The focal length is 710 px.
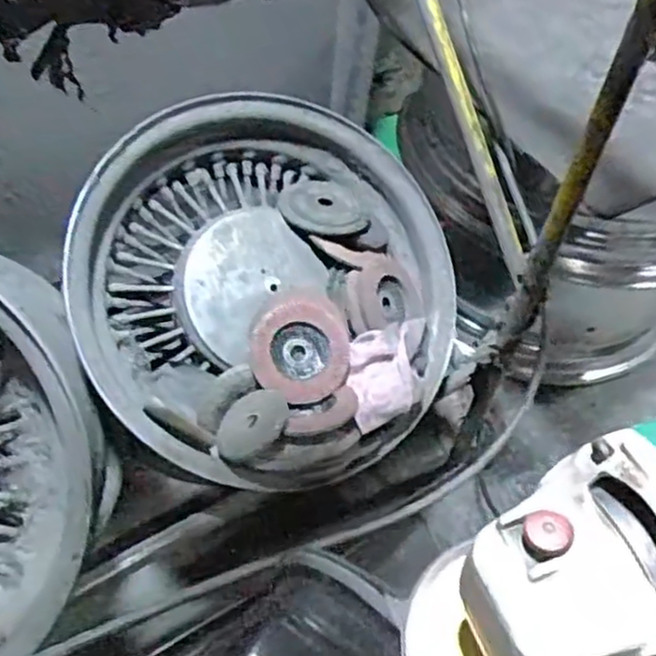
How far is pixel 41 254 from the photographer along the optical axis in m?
0.997

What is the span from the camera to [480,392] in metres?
0.832

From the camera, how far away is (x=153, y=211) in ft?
2.328

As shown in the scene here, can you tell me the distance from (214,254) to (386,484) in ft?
1.285

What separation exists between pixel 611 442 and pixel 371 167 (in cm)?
56.5

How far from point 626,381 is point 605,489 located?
0.848 m

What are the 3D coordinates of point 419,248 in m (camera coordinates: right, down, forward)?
(0.099, -0.086, 0.771)

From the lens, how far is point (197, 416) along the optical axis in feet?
2.135

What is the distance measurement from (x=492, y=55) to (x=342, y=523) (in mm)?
556

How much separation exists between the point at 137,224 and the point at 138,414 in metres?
0.193

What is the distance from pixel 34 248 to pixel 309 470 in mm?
570

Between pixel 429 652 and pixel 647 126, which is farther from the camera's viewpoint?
pixel 647 126

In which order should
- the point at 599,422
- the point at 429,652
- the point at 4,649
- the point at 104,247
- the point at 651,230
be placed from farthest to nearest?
the point at 599,422 > the point at 651,230 > the point at 104,247 > the point at 4,649 > the point at 429,652

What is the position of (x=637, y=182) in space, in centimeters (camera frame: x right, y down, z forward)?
(27.8, -13.0, 64.2)

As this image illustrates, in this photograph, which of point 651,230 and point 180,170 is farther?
point 651,230

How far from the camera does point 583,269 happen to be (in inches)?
34.64

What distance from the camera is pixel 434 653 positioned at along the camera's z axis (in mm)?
284

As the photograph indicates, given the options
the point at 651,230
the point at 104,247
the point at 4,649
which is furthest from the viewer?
the point at 651,230

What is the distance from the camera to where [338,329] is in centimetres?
68.3

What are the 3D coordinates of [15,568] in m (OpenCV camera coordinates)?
(-0.247, 0.190, 0.565)

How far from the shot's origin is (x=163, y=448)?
62.3 centimetres

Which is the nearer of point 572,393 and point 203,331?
point 203,331

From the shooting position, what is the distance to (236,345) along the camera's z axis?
2.237ft
